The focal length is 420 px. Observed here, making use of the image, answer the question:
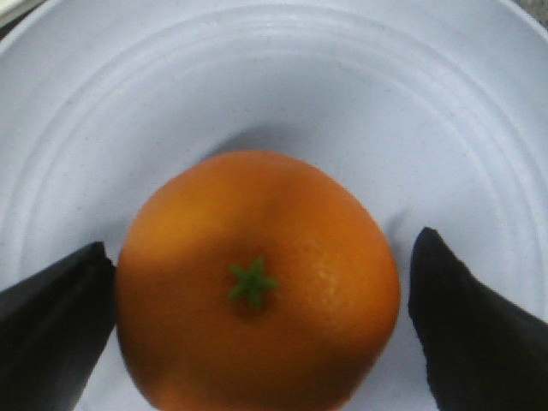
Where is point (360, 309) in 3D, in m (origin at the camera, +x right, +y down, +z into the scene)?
(0.019, 0.027, 0.094)

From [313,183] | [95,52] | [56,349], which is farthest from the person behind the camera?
[95,52]

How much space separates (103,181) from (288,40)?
0.085 meters

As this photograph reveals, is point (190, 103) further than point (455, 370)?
Yes

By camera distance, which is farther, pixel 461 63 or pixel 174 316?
pixel 461 63

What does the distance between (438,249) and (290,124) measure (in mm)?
79

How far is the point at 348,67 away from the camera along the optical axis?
160 mm

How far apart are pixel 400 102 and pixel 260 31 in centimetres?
5.9

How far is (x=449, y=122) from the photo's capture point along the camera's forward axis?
157 millimetres

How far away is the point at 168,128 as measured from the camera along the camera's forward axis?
157mm

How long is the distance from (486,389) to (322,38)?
123 millimetres

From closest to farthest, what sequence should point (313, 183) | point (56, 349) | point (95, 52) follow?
point (56, 349) → point (313, 183) → point (95, 52)

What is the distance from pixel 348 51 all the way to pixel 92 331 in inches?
4.92

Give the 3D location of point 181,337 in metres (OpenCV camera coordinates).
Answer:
(-0.020, 0.032, 0.089)

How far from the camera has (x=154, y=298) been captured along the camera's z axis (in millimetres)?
92

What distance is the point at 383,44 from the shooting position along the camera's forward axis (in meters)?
0.154

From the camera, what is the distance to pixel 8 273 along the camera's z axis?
0.473ft

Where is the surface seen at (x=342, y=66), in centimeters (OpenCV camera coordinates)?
(2.6, -4.6, 16.1)

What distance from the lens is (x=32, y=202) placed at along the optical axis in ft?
0.478

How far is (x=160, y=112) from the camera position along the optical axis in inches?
6.14

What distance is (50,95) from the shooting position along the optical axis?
141mm

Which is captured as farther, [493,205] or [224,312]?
[493,205]

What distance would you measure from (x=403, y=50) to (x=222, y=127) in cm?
7.2
